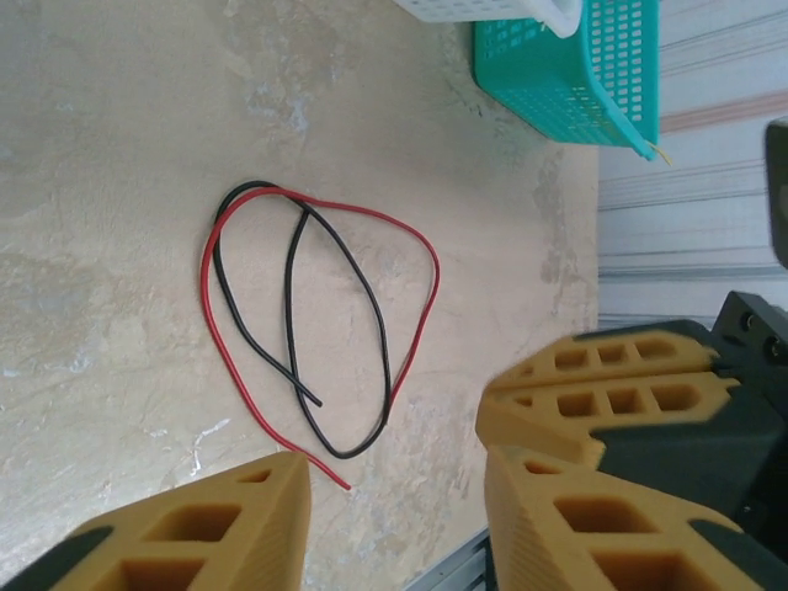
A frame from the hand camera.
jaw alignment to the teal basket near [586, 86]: 140mm right / 54mm up
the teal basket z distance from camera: 345mm
